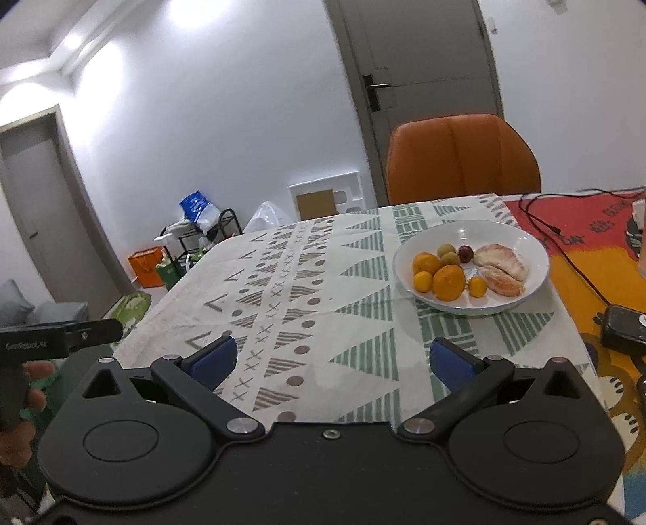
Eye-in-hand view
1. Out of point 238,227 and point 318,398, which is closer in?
point 318,398
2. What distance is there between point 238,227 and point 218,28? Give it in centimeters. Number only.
146
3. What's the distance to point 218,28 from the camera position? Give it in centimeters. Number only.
140
